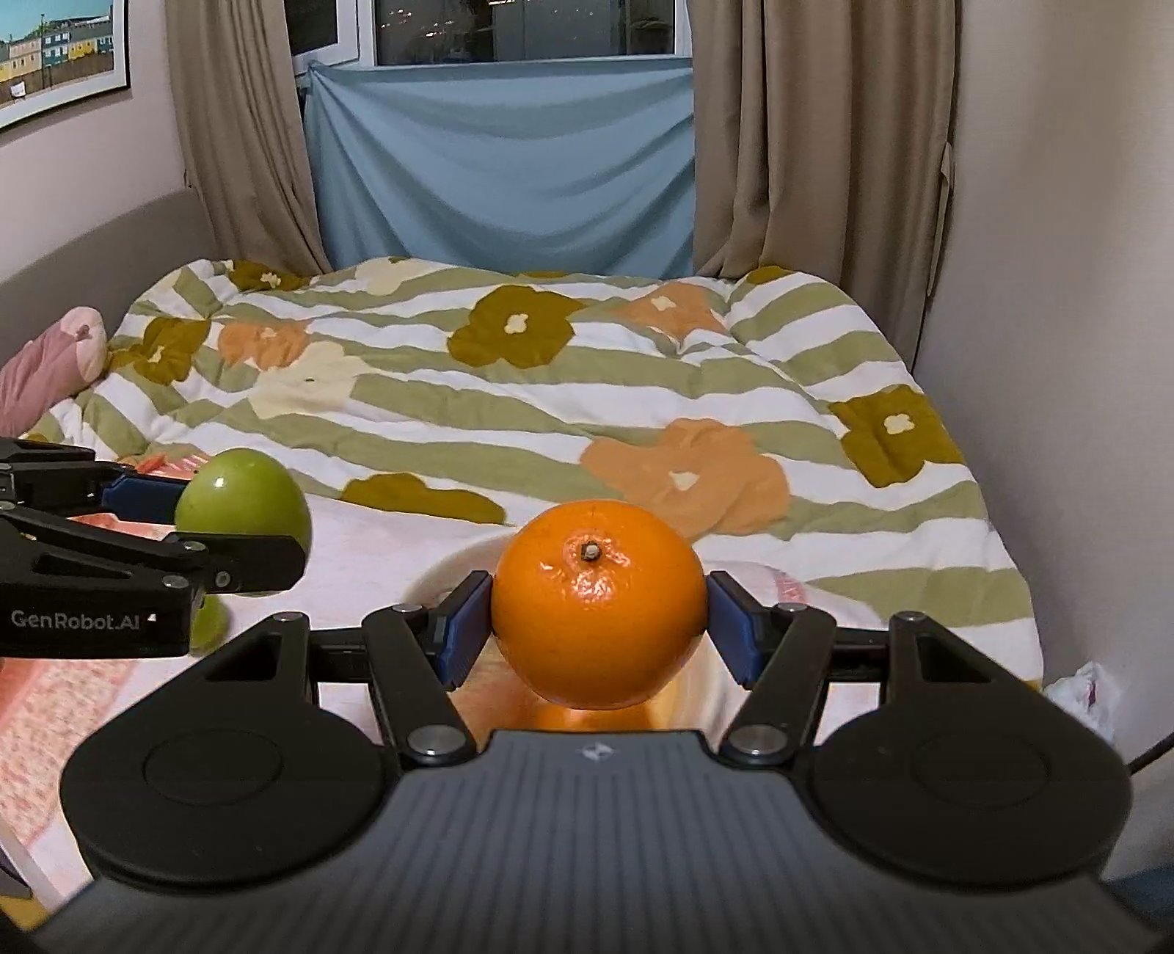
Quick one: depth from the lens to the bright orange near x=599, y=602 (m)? 0.117 meters
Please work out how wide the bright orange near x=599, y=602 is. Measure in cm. 5.2 centimeters
